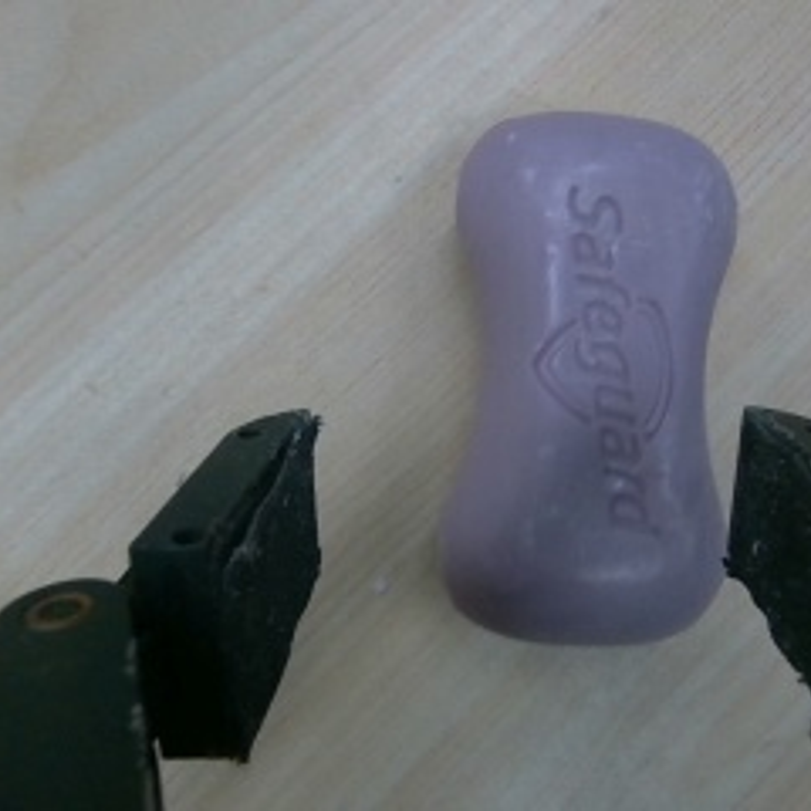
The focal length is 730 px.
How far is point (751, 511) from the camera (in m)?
0.10
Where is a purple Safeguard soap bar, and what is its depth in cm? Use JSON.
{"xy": [596, 211], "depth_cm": 12.2}
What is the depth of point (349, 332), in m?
0.14
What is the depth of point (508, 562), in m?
0.12
